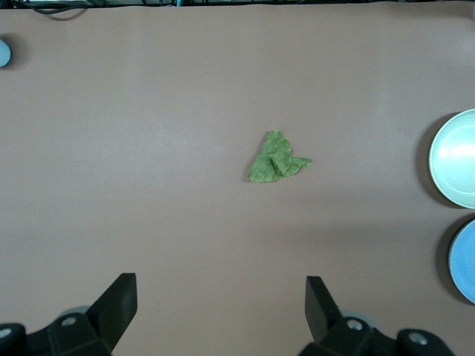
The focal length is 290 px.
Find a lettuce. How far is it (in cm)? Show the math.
Pixel: (276, 158)
Edge pixels: (256, 182), (290, 146)
Span in pixels = √((290 - 256)² + (182 - 146)²) = 50 px
Actual span ≈ 9.9 cm
Distance from the camera = focal length × actual span / span in pixels = 290 × 9.9 / 50 = 57.4 cm
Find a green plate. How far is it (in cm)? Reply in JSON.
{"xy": [456, 159], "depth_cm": 58.0}
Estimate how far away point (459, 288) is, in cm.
57.2
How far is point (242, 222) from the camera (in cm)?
60.3
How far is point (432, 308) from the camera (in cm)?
59.6
